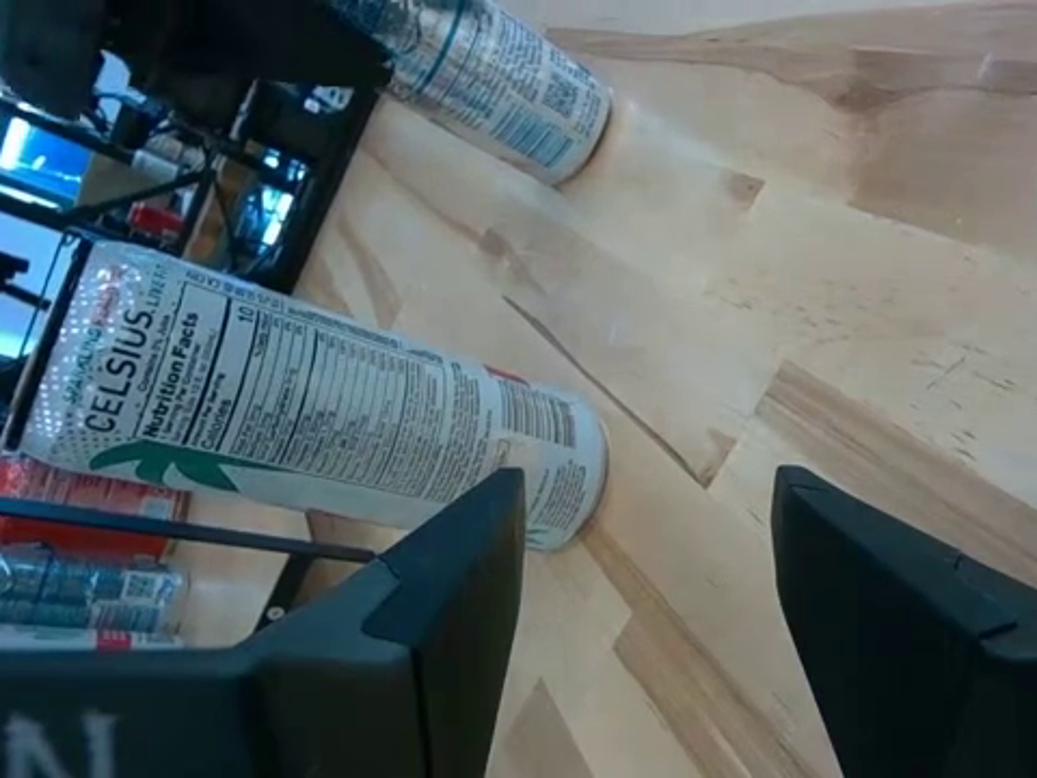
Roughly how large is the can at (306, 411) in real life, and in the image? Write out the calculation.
Physical size: about 15.3 cm
Edges: (52, 346), (602, 488)
Size in the image = sqrt((602 - 52)^2 + (488 - 346)^2) = 568 px
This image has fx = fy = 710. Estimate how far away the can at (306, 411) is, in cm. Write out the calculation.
Distance from the camera = focal length * physical size / size in the image = 710 * 15.3 / 568 = 19.1 cm
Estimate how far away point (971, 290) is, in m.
0.162
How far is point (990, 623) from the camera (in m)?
0.060
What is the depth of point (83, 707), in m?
0.036
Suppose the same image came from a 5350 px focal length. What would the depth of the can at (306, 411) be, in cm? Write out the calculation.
Distance from the camera = focal length * physical size / size in the image = 5350 * 15.3 / 568 = 144.1 cm
